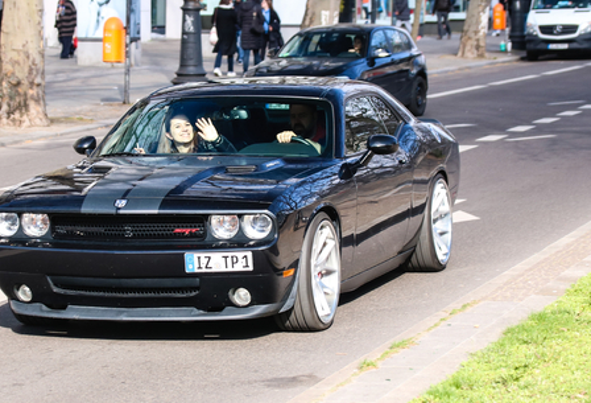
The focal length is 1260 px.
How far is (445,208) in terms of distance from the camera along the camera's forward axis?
30.3ft

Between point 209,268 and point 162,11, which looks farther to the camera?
point 162,11

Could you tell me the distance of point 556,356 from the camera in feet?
19.7

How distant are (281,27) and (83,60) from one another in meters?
6.95

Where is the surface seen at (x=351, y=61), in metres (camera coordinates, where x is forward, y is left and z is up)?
(20.25, -0.90, 2.25)

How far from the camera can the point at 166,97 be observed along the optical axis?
8.10m

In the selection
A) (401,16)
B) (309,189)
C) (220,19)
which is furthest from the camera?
(401,16)

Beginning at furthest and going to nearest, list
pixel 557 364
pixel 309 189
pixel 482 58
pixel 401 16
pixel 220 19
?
pixel 401 16 → pixel 482 58 → pixel 220 19 → pixel 309 189 → pixel 557 364

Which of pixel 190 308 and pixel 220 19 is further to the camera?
pixel 220 19

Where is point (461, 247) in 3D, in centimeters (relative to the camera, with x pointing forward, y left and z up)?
(1002, -131, -37)

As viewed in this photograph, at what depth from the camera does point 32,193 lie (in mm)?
6927

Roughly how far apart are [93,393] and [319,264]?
1.66 meters

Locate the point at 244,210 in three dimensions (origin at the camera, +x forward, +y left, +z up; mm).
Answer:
(6502, 263, -48)

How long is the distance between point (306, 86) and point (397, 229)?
113 centimetres

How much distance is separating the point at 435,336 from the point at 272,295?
88 cm

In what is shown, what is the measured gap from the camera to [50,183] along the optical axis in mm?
7134

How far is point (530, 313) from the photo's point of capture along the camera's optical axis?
6876mm

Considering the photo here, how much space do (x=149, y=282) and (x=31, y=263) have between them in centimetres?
69

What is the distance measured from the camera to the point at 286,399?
584cm

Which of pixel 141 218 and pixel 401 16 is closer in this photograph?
pixel 141 218

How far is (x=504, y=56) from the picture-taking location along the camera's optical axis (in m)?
40.1

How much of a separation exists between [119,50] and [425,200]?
51.4 ft

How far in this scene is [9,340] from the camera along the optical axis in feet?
23.2
